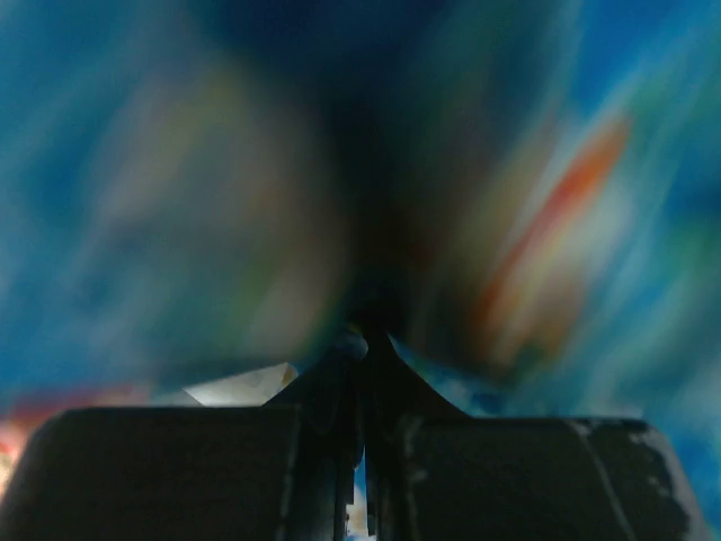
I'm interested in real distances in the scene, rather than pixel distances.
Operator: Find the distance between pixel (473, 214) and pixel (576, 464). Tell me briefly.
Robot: Approximately 102 millimeters.
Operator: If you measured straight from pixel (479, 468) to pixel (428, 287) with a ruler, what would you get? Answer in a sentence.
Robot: They're about 107 millimeters apart.
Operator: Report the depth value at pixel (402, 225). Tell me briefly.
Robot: Approximately 131 millimeters.
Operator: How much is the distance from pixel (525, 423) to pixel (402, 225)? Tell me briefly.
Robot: Straight line: 101 millimeters.
